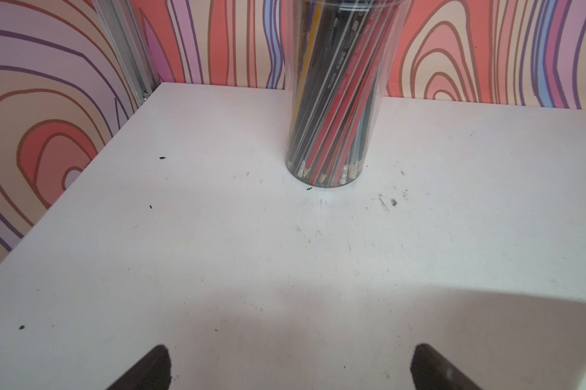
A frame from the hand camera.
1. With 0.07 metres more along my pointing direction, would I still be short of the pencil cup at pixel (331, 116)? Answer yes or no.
yes
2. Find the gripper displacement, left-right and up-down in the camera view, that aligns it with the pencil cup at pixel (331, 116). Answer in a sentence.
Shift 0.033 metres to the right and 0.067 metres up.
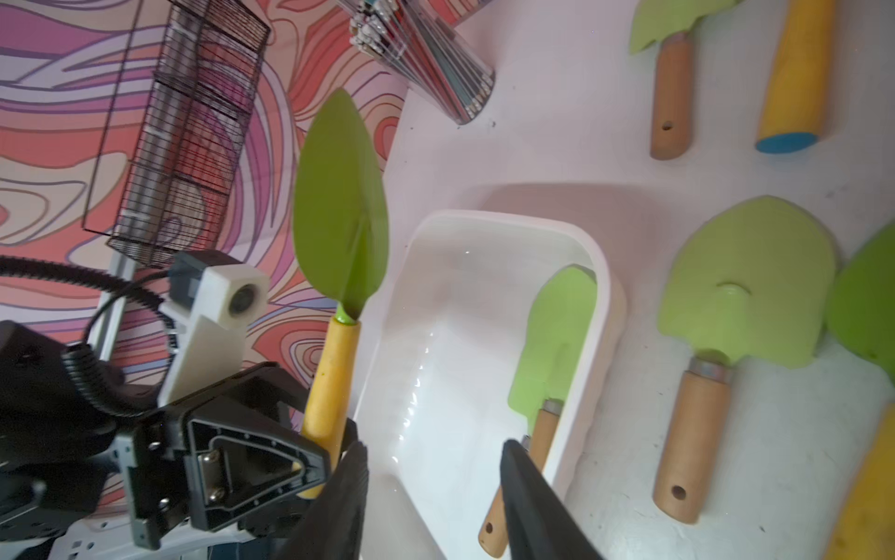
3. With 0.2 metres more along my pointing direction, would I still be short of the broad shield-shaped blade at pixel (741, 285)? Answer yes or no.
no
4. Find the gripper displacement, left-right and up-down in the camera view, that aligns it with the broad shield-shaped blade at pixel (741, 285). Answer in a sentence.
Shift 0.184 metres to the right and 0.002 metres up.
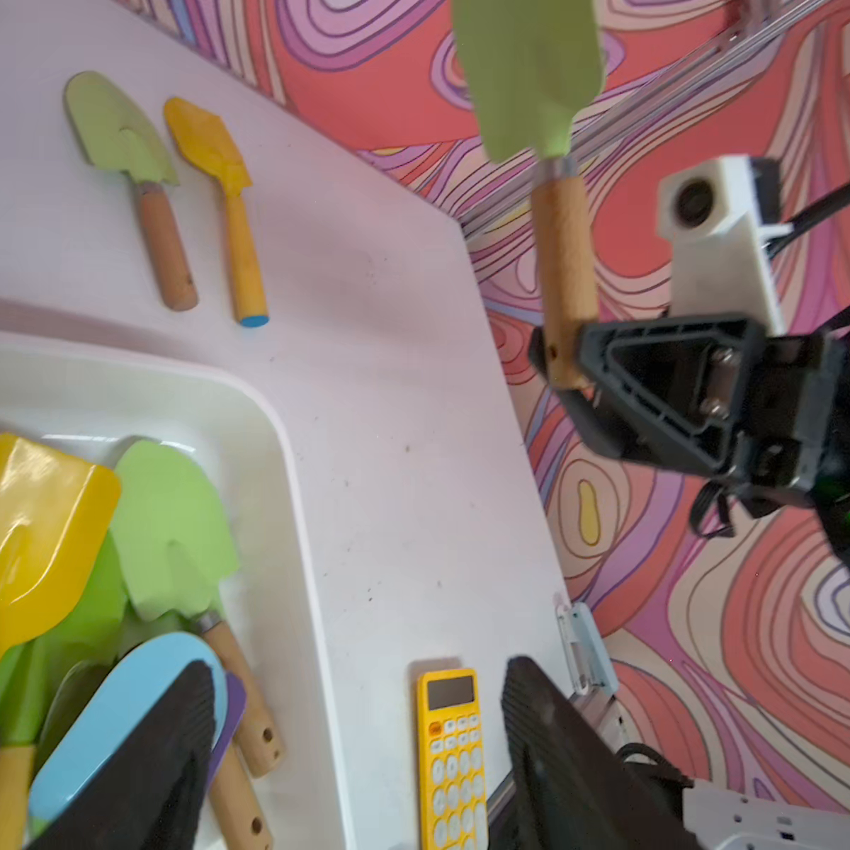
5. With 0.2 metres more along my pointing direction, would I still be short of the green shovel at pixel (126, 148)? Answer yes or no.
yes
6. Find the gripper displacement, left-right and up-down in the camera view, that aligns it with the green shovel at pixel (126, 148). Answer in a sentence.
Shift 0.169 metres to the left and 0.097 metres up.
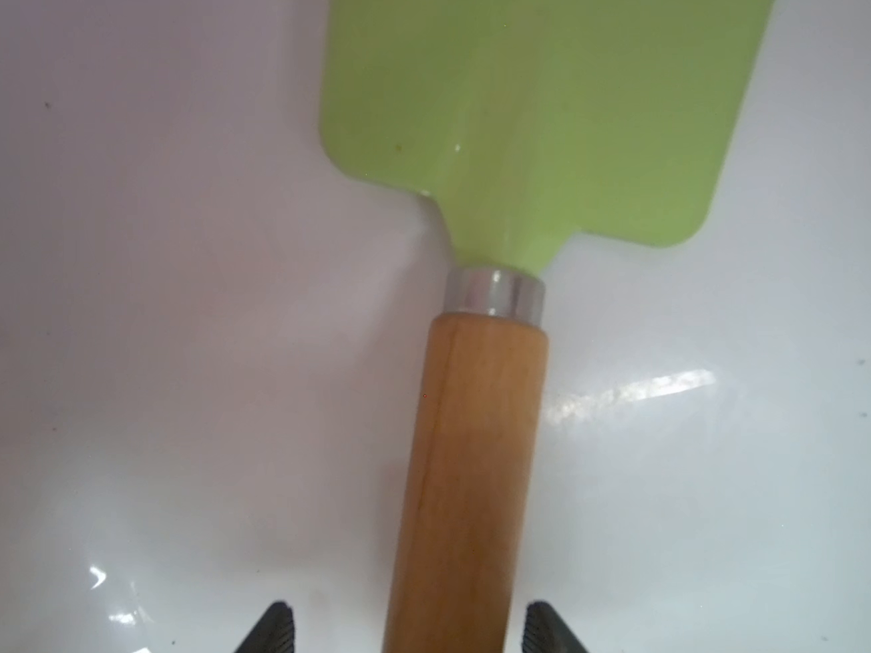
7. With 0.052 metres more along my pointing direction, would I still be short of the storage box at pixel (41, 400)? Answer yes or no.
no
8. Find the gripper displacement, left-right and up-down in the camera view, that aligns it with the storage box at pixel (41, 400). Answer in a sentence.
Shift 0.091 metres to the left and 0.033 metres up.
